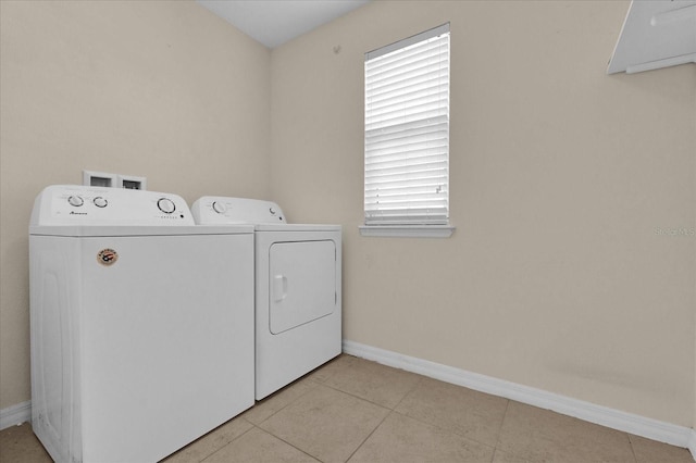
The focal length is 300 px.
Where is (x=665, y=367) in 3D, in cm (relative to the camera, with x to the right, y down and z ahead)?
(129, 55, 121)

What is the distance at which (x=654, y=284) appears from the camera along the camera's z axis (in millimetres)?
1230

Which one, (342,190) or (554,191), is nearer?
(554,191)

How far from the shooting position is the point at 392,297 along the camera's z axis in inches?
74.8

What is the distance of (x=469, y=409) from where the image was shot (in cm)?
144

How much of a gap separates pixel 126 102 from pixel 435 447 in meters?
2.26

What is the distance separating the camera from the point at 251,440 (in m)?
1.23

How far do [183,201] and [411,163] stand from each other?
1.31 metres

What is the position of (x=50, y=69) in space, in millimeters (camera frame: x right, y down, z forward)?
(-1385, -757, 1394)

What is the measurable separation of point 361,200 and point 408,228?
15.7 inches

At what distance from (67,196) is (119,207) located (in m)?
0.17

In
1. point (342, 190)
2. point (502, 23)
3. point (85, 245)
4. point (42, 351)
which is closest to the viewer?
point (85, 245)

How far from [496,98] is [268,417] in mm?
1932

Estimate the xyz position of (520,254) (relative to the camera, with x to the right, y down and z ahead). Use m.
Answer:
(0.86, 0.12, 1.50)

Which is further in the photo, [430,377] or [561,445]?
[430,377]

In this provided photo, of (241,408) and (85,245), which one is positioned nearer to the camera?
(85,245)

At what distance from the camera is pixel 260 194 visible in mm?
2420

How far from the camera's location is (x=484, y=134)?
1588mm

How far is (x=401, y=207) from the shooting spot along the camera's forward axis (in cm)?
185

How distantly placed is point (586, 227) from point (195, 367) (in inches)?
70.5

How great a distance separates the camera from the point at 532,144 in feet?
4.80

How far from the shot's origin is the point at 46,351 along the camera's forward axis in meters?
1.15

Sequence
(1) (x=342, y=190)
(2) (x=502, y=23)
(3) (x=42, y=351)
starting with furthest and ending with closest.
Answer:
(1) (x=342, y=190) → (2) (x=502, y=23) → (3) (x=42, y=351)
